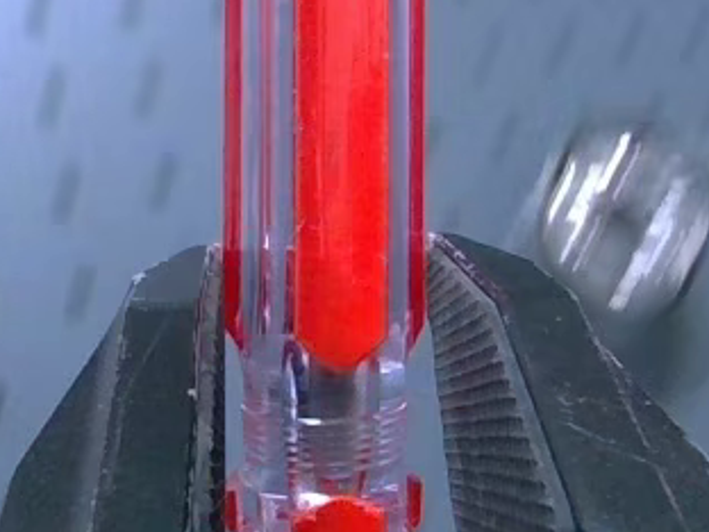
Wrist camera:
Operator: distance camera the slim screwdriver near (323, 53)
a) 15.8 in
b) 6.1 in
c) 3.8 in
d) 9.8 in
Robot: c
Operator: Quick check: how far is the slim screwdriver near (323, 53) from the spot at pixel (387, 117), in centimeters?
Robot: 1.0 cm
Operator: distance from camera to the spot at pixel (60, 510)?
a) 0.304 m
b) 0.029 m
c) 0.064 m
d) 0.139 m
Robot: c
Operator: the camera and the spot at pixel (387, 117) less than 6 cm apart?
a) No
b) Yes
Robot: a
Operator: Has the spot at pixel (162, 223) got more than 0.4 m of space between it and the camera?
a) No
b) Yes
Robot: a
